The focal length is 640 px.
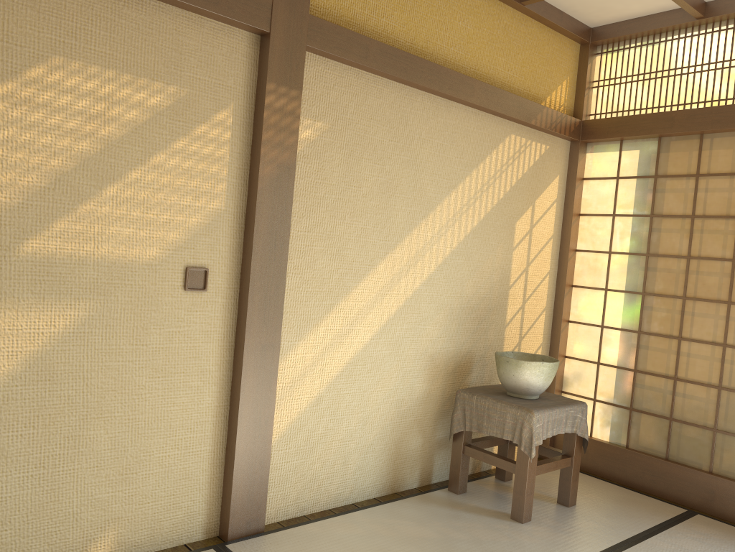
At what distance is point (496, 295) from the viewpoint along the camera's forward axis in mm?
4033

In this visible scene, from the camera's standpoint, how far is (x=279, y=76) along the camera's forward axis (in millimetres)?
2778

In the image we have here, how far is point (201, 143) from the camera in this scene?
8.70ft

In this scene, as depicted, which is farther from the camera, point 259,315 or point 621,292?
point 621,292

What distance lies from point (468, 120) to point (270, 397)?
6.46 ft

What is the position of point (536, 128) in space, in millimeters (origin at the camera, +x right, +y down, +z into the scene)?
(1093, -954, 4115)

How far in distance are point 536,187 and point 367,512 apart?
7.63ft

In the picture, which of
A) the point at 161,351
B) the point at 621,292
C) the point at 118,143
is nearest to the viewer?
the point at 118,143

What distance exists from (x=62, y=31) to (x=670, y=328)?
3.61 meters

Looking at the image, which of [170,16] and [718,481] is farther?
[718,481]

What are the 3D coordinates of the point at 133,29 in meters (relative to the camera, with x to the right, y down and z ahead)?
(-0.89, -0.94, 2.43)

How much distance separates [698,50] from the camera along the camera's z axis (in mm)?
3906

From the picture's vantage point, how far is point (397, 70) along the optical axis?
3229 mm

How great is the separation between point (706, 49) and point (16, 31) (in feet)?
12.2

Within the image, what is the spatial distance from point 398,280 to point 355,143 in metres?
0.77

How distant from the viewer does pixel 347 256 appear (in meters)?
3.21

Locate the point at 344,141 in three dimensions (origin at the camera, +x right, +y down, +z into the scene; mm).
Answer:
(-115, -663, 3134)

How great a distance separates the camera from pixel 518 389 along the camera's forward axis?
3501mm

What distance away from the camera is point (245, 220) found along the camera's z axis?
2.82m

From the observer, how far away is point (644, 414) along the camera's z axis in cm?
405

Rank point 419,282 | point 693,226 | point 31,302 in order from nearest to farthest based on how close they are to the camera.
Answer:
1. point 31,302
2. point 419,282
3. point 693,226

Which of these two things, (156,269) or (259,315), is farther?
(259,315)

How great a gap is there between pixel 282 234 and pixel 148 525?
134cm
